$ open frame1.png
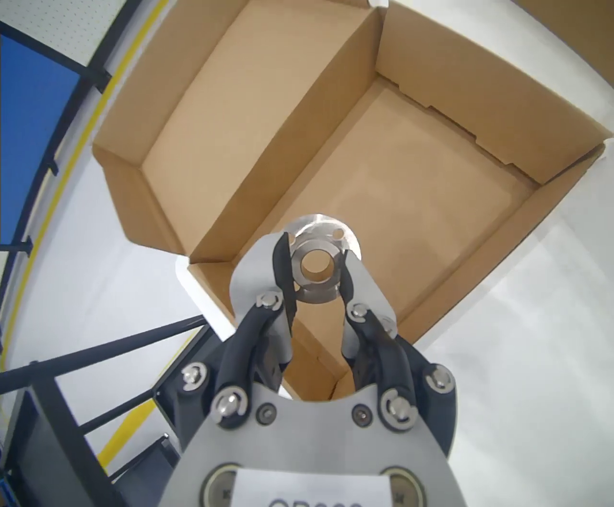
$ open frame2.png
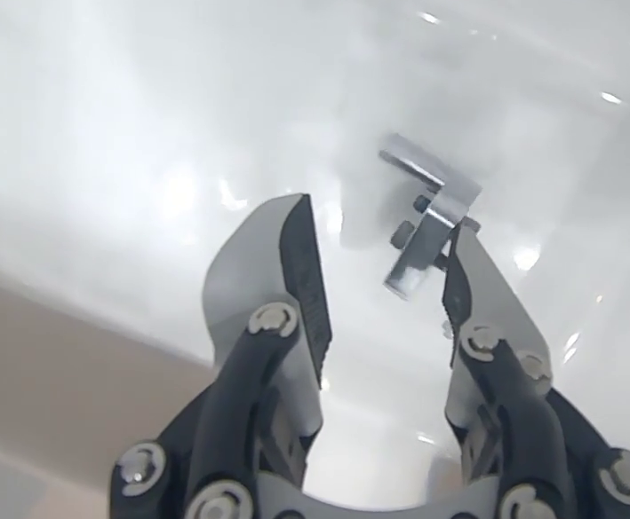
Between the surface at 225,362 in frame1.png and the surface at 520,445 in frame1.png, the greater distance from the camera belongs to the surface at 520,445 in frame1.png.
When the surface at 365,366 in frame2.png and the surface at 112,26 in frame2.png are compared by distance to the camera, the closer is the surface at 112,26 in frame2.png.
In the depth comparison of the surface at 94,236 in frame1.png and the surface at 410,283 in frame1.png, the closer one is the surface at 410,283 in frame1.png.
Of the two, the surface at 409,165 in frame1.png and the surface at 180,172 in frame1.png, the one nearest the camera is the surface at 409,165 in frame1.png.
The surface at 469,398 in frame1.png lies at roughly 8.6 in from the camera.
